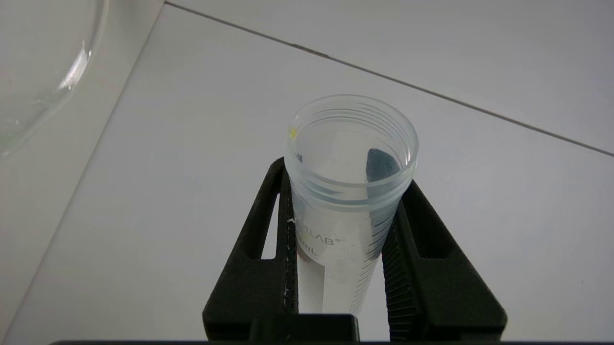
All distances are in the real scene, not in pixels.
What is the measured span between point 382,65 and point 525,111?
0.214m

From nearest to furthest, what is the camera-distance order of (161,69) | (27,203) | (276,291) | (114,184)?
(276,291) → (27,203) → (114,184) → (161,69)

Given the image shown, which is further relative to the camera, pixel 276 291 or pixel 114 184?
pixel 114 184

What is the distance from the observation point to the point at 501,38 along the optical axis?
0.450 metres

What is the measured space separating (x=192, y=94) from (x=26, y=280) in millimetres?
218

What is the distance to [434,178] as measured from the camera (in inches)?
14.60

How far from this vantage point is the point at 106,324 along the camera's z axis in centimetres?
26.5

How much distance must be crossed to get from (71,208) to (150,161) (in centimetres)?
7.9

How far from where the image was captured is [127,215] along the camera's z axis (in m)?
0.290

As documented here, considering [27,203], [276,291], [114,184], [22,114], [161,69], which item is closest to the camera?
[276,291]

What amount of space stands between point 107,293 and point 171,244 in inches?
2.56

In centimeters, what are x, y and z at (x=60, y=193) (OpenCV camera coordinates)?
(-21.3, 1.5, 26.5)

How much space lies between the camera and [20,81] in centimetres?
19.6

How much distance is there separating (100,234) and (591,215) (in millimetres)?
570

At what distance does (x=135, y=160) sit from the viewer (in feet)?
0.999

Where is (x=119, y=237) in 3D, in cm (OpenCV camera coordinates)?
(-17.4, 5.6, 28.4)

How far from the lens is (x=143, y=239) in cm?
28.8

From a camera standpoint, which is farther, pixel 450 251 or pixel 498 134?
pixel 498 134

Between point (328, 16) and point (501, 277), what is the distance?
0.378m

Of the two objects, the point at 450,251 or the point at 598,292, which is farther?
the point at 598,292

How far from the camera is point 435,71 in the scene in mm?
410

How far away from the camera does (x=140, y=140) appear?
31.0cm

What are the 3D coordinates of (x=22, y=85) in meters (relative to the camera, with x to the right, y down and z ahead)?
(-0.183, -0.058, 0.198)
